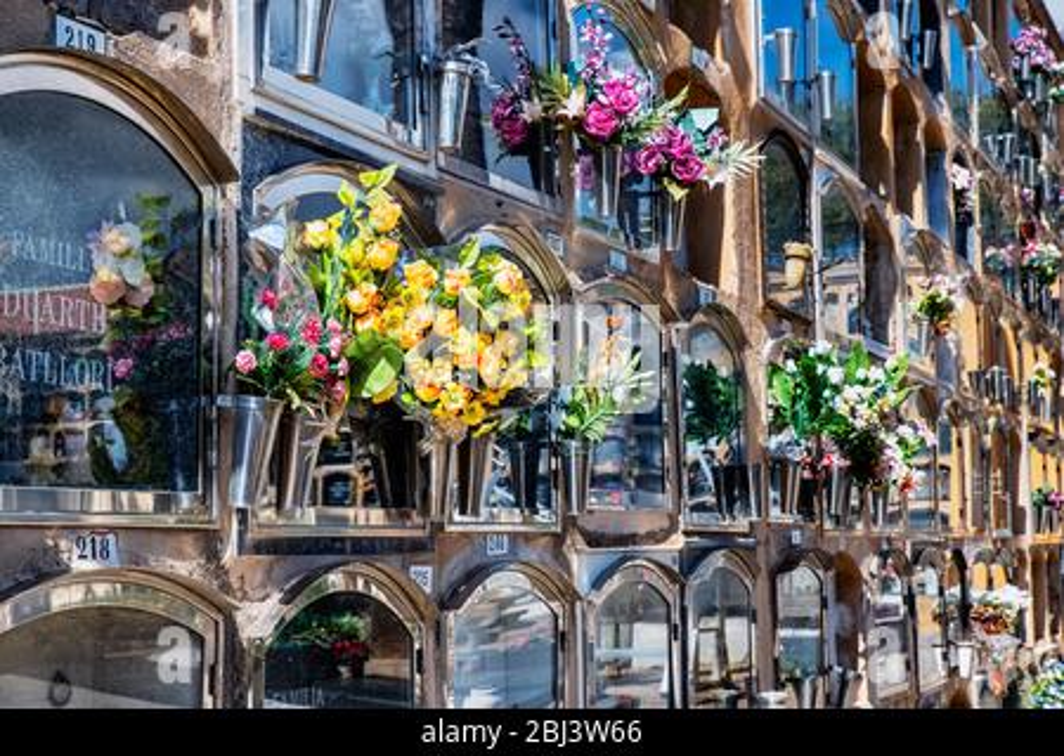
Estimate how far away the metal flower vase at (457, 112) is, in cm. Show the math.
Endpoints: (459, 60), (447, 153)
Physical size ≈ 32.1 cm
Size in pixels = √((459 − 447)² + (153 − 60)²) = 94 px
Focal length ≈ 1570 px
Depth = focal length × physical size ÷ size in pixels = 1570 × 32.1 ÷ 94 = 536.1 cm
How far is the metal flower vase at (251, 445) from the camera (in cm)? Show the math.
Endpoints: (251, 395), (251, 509)
Physical size ≈ 30.1 cm
Size in pixels = 509 − 395 = 114 px
Depth = focal length × physical size ÷ size in pixels = 1570 × 30.1 ÷ 114 = 414.5 cm
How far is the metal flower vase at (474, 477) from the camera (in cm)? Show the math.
Endpoints: (475, 437), (471, 517)
Physical size ≈ 27.2 cm
Size in pixels = √((475 − 471)² + (517 − 437)²) = 80 px
Depth = focal length × physical size ÷ size in pixels = 1570 × 27.2 ÷ 80 = 533.8 cm
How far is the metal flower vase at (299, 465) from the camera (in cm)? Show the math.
Endpoints: (309, 414), (284, 516)
Physical size ≈ 29.1 cm
Size in pixels = √((309 − 284)² + (516 − 414)²) = 105 px
Depth = focal length × physical size ÷ size in pixels = 1570 × 29.1 ÷ 105 = 435.1 cm
